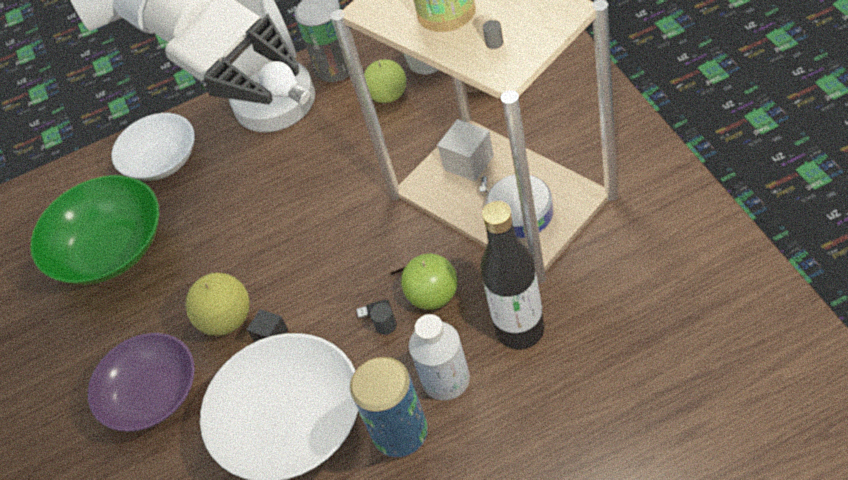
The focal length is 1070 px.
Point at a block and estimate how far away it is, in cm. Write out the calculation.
Pixel: (266, 326)
Edge pixels: (247, 328), (282, 318)
Apparent size = sqrt((282 - 247)^2 + (328 - 318)^2) = 36 px
Physical size ≈ 4.6 cm
Distance from the camera = focal length * physical size / apparent size = 1070 * 4.6 / 36 = 136.7 cm
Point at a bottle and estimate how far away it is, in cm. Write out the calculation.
Pixel: (439, 358)
Edge pixels: (415, 365), (461, 349)
Apparent size = sqrt((461 - 415)^2 + (365 - 349)^2) = 49 px
Physical size ≈ 5.5 cm
Distance from the camera = focal length * physical size / apparent size = 1070 * 5.5 / 49 = 120.1 cm
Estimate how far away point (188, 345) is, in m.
1.374
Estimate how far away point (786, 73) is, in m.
2.347
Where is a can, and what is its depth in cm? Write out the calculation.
Pixel: (389, 406)
Edge pixels: (363, 419), (415, 394)
Apparent size = sqrt((415 - 363)^2 + (419 - 394)^2) = 58 px
Physical size ≈ 6.1 cm
Distance from the camera = focal length * physical size / apparent size = 1070 * 6.1 / 58 = 112.5 cm
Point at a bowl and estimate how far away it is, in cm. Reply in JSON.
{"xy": [279, 407], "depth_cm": 128.9}
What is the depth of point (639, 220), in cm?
136.4
